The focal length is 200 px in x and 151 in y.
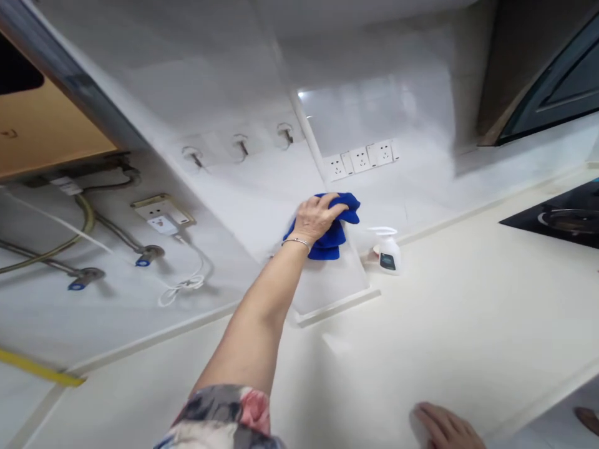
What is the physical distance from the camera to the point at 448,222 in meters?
0.83

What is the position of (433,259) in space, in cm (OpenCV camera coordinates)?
(48.2, 16.5, 68.5)

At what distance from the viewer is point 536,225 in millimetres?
778

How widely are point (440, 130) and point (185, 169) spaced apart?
75.3cm

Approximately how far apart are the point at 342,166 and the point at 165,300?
754 millimetres

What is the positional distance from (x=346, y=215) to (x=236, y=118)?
30.2cm

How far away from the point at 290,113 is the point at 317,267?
1.514 feet

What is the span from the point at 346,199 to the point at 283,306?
11.24 inches

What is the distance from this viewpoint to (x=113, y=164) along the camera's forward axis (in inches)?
15.71

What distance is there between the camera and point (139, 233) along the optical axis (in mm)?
589

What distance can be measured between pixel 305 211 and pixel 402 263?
0.49 m

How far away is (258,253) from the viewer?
0.47 meters

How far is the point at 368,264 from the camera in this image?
0.82m

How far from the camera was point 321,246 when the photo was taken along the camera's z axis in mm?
469

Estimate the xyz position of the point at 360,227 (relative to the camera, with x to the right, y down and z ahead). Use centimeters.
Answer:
(23.0, 1.3, 73.9)

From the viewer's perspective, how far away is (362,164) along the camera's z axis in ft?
2.02

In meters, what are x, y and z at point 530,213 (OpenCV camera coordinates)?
(0.983, -0.061, 0.774)

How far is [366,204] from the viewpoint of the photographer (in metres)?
0.70
